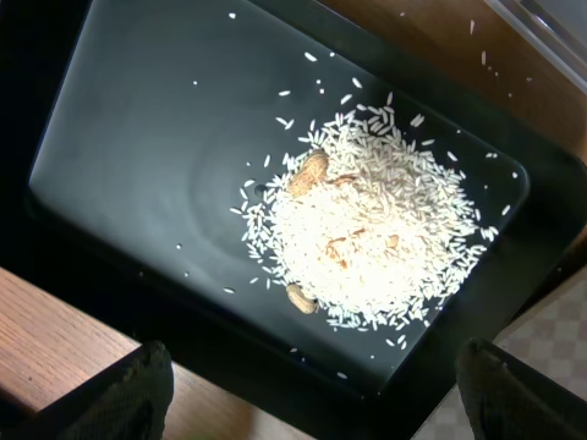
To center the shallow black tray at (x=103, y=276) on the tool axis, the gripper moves 12.1 cm left and 5.9 cm down.
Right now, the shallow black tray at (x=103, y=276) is 18.2 cm from the gripper tips.
